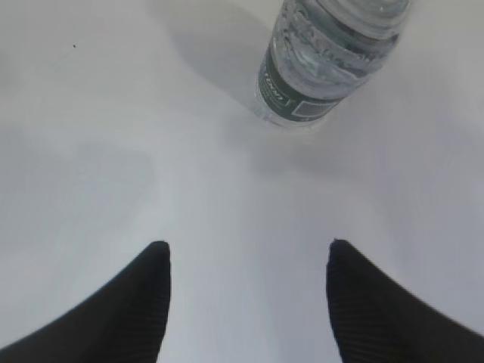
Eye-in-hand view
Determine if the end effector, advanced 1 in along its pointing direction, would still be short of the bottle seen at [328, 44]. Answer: Yes
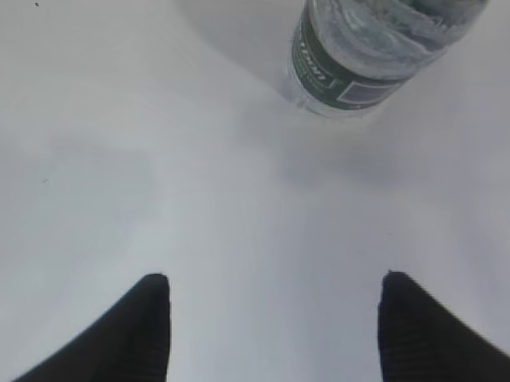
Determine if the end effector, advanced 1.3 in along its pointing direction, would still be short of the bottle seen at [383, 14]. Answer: Yes
